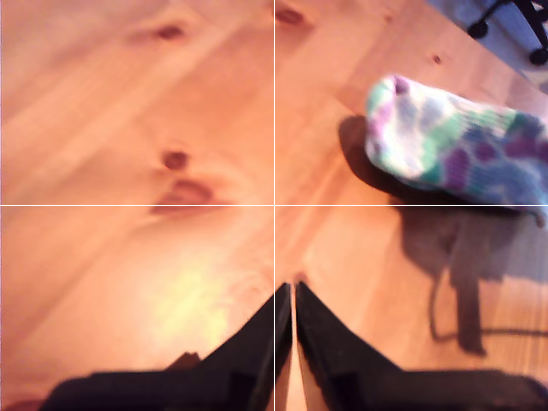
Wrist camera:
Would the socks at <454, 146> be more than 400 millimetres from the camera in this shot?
no
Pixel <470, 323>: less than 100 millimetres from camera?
no
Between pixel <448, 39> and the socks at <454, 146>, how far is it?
186 millimetres
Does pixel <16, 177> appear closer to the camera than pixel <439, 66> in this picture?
yes
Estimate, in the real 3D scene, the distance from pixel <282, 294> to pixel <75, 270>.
138 millimetres
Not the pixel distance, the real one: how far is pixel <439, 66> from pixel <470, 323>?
249 millimetres
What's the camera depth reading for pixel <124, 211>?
224 millimetres
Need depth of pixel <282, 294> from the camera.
119 millimetres
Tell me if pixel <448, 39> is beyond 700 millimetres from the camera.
no
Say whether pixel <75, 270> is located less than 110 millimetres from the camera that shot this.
no
